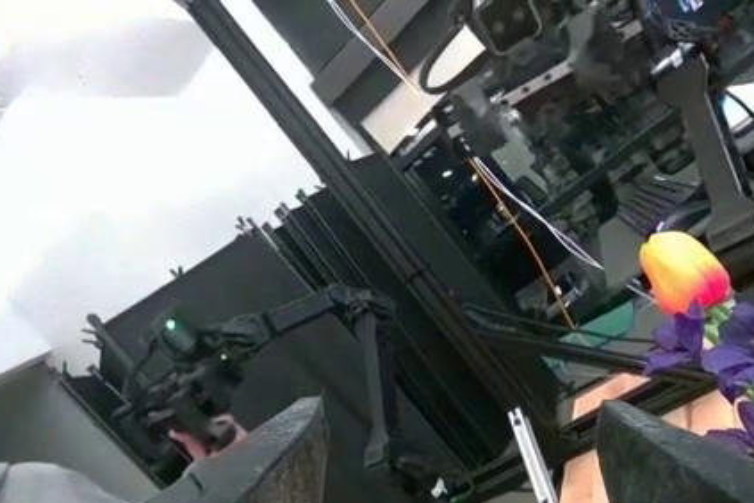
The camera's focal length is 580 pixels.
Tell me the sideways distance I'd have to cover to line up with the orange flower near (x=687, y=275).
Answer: 10.8 centimetres right
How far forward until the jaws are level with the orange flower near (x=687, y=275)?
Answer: 14.9 centimetres
